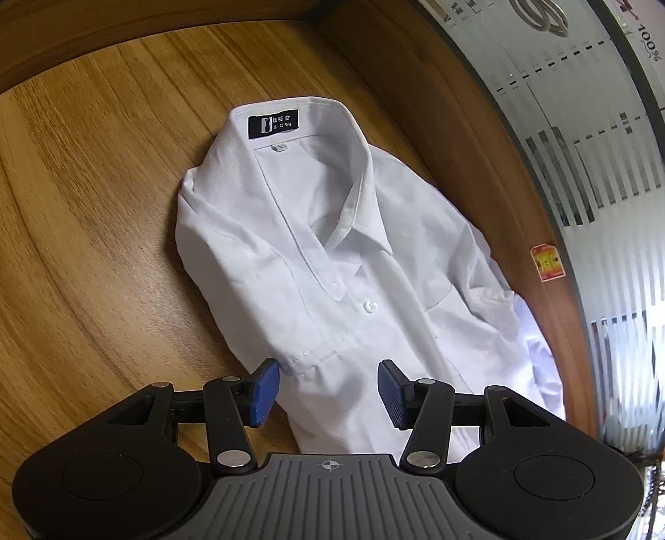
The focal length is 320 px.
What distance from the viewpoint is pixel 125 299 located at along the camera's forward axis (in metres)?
0.139

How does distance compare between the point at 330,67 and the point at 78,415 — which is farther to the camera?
the point at 330,67

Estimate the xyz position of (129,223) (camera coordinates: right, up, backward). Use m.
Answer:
(-0.110, 0.027, -0.148)

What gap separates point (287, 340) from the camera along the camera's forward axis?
151mm

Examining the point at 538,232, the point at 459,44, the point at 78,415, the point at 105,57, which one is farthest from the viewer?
the point at 538,232

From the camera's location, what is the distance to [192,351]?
0.513 ft

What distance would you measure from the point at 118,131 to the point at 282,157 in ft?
0.394

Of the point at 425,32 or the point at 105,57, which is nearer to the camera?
the point at 105,57

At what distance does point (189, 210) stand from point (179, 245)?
0.019 metres

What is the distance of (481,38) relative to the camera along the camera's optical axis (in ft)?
0.855

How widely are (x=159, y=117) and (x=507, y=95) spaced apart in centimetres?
35.0

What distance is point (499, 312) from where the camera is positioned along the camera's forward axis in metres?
0.328

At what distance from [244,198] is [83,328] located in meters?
0.111

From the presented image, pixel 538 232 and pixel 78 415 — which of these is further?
pixel 538 232

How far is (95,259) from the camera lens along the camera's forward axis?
0.132 m

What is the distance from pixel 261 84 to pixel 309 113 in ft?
0.170

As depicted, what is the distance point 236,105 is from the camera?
0.215 meters

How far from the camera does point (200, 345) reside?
161 millimetres

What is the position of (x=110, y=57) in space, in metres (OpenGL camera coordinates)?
(-0.158, 0.154, -0.149)

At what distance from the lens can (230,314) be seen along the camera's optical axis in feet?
0.514

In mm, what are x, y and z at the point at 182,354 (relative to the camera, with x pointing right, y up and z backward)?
(-79, -44, -152)

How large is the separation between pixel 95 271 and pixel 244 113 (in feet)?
0.442

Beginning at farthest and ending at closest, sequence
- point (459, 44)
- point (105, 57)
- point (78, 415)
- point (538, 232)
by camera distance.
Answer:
1. point (538, 232)
2. point (459, 44)
3. point (105, 57)
4. point (78, 415)
